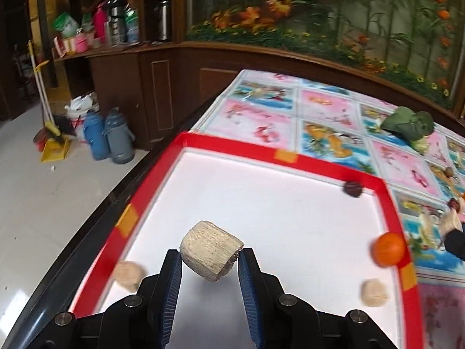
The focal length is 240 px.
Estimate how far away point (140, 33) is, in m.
1.195
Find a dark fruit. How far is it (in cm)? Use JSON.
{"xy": [352, 188], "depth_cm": 24.9}
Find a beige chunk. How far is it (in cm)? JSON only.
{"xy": [211, 256], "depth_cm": 11.2}
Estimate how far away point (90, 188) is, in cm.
136.2
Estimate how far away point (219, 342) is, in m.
0.145
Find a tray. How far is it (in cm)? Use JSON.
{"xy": [288, 157], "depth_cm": 26.6}
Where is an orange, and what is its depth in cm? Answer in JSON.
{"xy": [389, 249], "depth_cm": 17.0}
